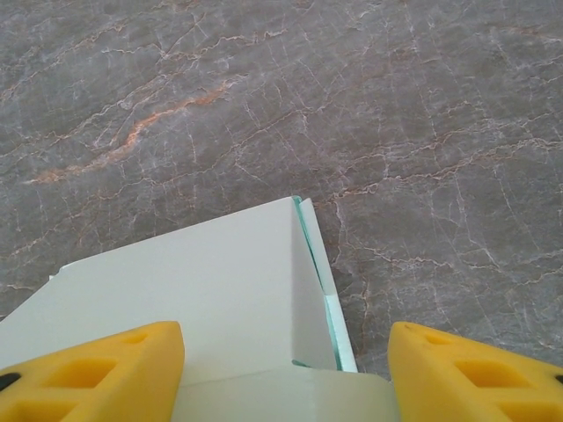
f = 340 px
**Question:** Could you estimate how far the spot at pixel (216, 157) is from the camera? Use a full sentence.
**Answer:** The distance between the lens and the spot at pixel (216, 157) is 23.6 centimetres.

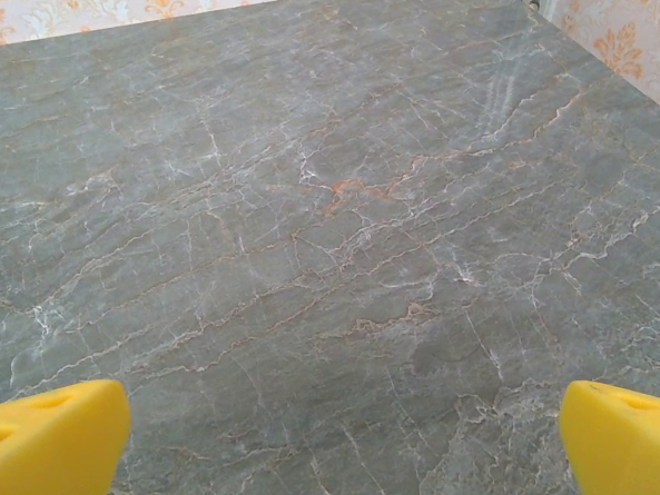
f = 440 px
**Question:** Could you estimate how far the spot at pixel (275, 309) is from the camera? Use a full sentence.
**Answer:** The distance between the lens and the spot at pixel (275, 309) is 18.9 centimetres.

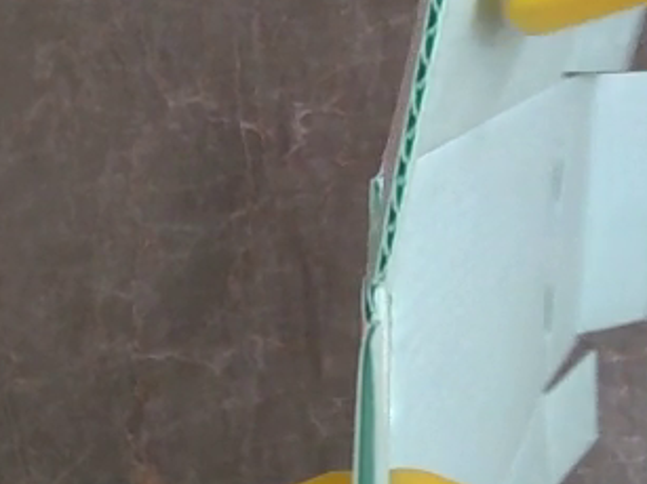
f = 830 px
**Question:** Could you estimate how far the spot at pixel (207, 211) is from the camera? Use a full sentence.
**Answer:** The distance between the lens and the spot at pixel (207, 211) is 45.0 centimetres.

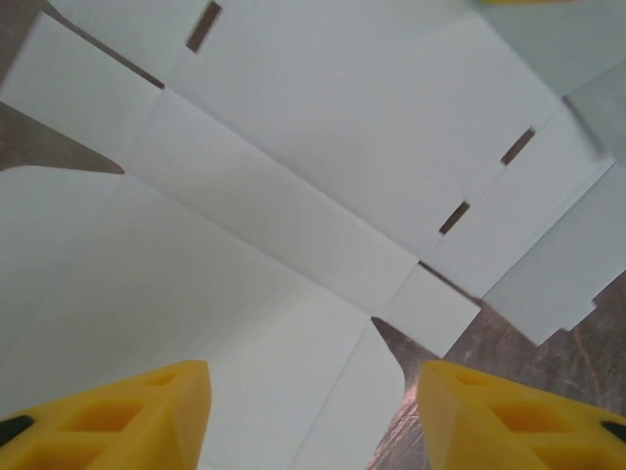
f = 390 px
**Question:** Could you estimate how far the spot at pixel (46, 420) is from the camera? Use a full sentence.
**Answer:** The distance between the lens and the spot at pixel (46, 420) is 6.4 centimetres.

